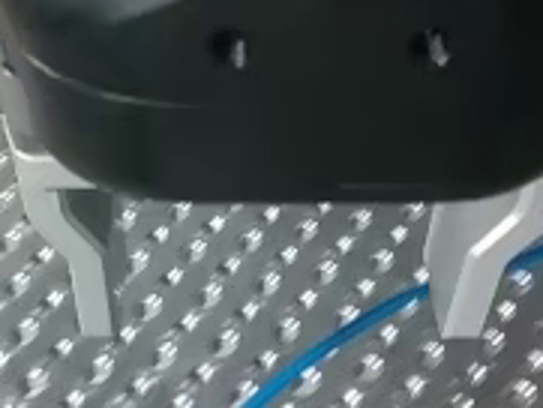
Which is at less depth: the surface at column 25, row 334 or the surface at column 1, row 112? The surface at column 25, row 334
Report the depth value at the surface at column 184, row 235. A rough figure will do. 12 inches
Tell me how far it is between the surface at column 310, row 211 and the surface at column 403, row 391. A rough figure will do. 3 inches
